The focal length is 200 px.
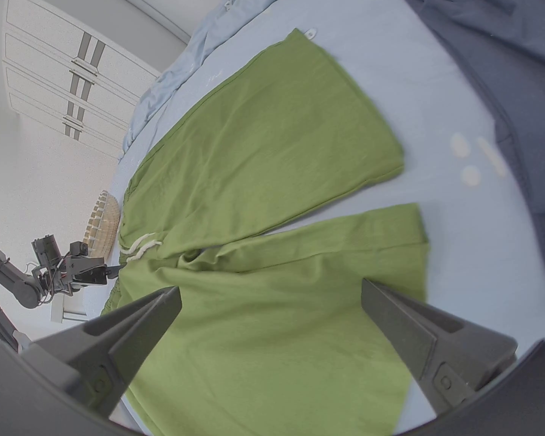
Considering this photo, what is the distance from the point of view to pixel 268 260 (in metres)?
0.133

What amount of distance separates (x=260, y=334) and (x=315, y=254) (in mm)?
63

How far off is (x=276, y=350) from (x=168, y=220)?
0.652 ft

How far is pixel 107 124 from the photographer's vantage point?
134.1 centimetres

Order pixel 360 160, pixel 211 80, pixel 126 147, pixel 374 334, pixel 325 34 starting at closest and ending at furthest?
1. pixel 374 334
2. pixel 360 160
3. pixel 325 34
4. pixel 211 80
5. pixel 126 147

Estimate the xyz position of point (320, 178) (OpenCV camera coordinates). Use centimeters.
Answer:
(3.1, -2.5, 12.2)

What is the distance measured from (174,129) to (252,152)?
270 millimetres

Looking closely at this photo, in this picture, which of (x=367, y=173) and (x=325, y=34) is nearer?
(x=367, y=173)

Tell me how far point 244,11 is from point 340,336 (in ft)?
2.231

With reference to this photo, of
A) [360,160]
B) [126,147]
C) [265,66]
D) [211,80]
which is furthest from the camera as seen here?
[126,147]

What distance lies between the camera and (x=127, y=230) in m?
0.309

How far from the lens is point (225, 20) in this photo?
0.384m

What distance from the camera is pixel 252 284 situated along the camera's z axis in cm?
12.4

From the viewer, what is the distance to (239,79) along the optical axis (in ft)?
0.793

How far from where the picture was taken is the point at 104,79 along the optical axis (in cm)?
91.2

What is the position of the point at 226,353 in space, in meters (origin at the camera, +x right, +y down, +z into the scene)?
(-0.032, 0.099, 0.127)

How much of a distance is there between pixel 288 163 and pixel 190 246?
0.381 ft

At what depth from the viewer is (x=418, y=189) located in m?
0.090

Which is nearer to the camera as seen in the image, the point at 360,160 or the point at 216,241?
the point at 360,160

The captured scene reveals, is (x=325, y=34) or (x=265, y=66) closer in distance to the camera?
(x=325, y=34)

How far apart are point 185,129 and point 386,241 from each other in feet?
1.070

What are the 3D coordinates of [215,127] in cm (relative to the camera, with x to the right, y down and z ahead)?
(-7.6, -11.8, 23.4)

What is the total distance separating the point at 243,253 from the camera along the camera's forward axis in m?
0.141
